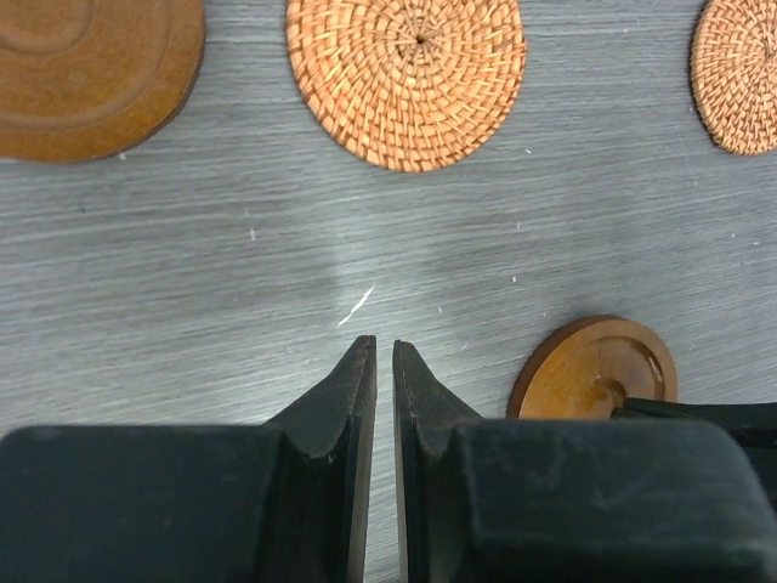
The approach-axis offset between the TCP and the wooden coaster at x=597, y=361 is 5.5 centimetres.
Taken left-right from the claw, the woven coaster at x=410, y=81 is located 1.1 centimetres to the right.
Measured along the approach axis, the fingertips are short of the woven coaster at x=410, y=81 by 11.7 centimetres.
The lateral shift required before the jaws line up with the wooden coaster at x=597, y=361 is 11.6 centimetres to the right.
